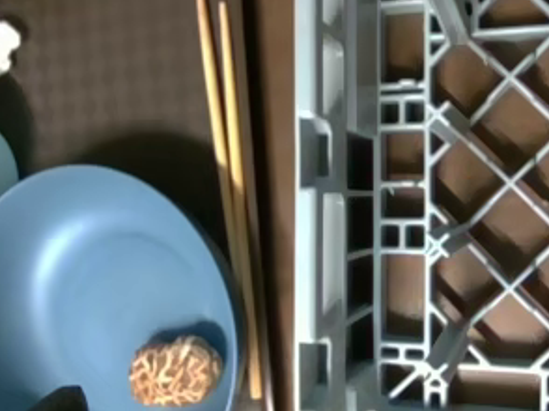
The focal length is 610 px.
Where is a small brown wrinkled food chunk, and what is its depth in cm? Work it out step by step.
Position in the image: (174, 374)
Opposite edges: (175, 340), (175, 406)
Size in the image = 406 - 340 = 66 px
Actual size ≈ 3.9 cm
Distance from the camera = focal length * actual size / size in the image = 610 * 3.9 / 66 = 36.0 cm
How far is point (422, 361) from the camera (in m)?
0.327
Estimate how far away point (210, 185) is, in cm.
37.5
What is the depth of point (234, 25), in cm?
36.5
